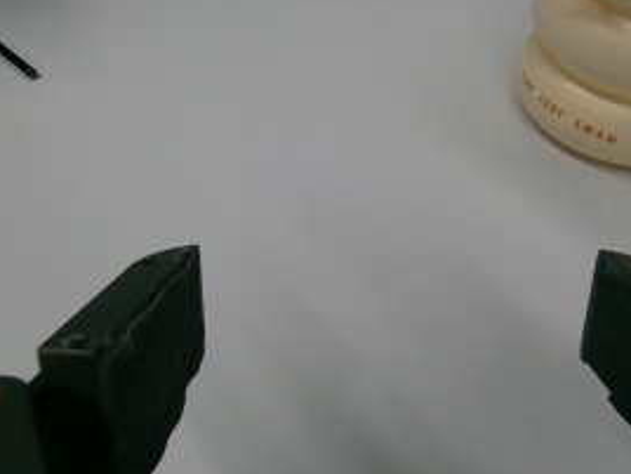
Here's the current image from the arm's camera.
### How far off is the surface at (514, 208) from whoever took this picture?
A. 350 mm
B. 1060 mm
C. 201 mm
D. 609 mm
C

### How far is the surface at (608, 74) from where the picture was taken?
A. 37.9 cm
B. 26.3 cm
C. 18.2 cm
C

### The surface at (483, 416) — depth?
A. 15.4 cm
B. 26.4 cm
A

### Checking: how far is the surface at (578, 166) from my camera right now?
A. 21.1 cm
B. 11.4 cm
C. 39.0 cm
A

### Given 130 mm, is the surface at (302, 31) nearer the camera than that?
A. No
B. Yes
A

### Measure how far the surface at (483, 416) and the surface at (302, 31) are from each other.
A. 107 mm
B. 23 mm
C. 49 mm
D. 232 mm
D

